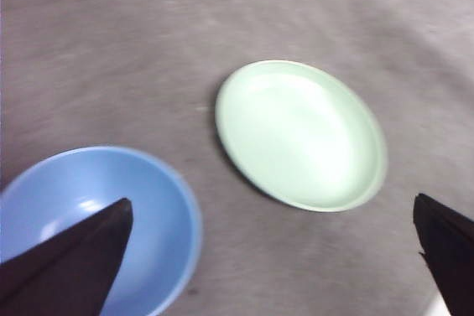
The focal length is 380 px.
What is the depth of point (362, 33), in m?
0.651
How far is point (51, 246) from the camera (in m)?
0.091
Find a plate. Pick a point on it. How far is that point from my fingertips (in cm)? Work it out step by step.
Where the fingertips would meet: pixel (277, 206), depth ≈ 12.3 cm
Plate: pixel (301, 133), depth ≈ 45.9 cm
Ahead = object depth - fingertip depth = 45.9 - 12.3 = 33.6 cm
Right of the fingertips ≈ 3.1 cm
Down from the fingertips ≈ -0.7 cm
Straight-line distance = √(ahead² + right² + down²) = √(33.6² + 3.1² + (-0.7)²) = 33.7 cm
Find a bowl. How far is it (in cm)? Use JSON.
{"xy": [153, 226], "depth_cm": 32.0}
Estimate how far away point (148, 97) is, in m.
0.415
